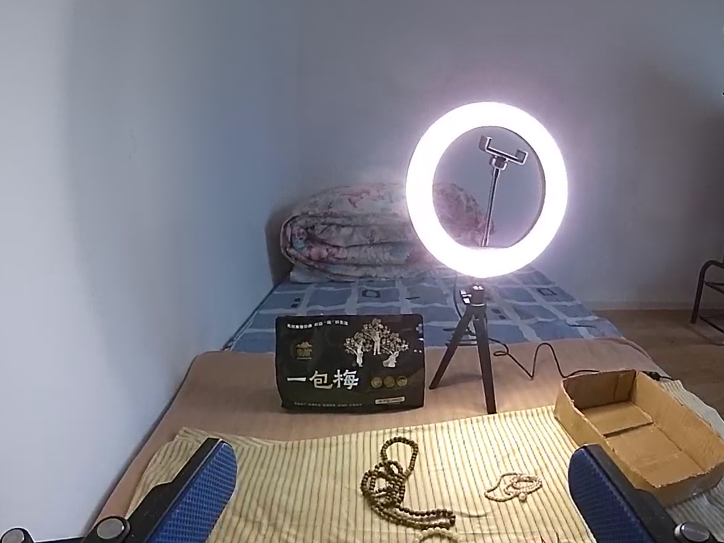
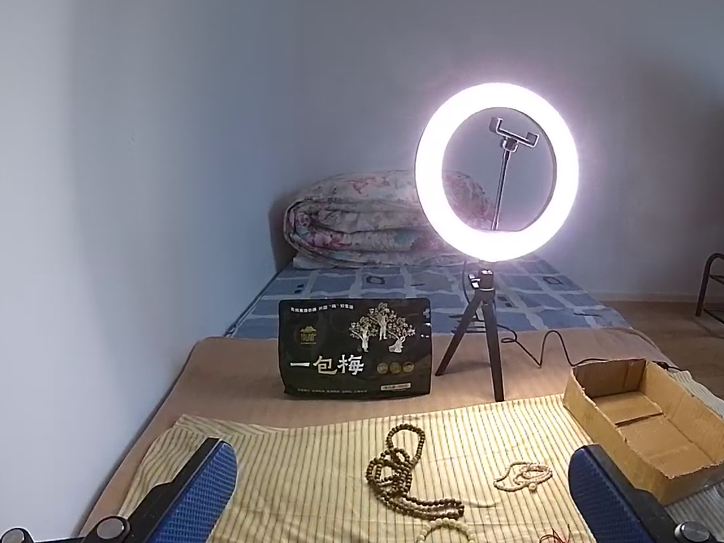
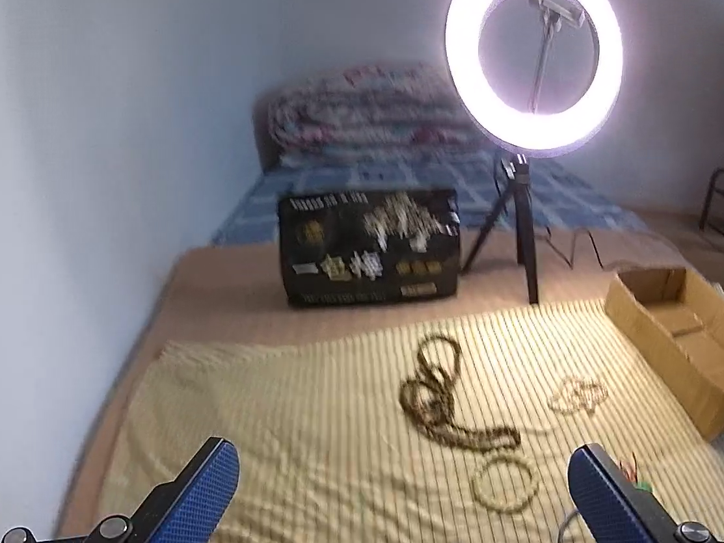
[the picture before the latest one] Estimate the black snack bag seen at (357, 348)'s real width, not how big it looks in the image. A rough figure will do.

15 cm

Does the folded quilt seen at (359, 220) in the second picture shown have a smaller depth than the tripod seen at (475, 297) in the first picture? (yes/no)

No

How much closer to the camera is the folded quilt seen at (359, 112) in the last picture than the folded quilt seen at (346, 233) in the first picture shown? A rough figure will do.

23 cm

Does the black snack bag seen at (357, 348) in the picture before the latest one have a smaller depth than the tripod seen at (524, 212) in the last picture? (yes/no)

No

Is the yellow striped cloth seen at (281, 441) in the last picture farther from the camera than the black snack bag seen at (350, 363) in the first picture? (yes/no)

No

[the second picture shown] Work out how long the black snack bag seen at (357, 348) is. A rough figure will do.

24 cm

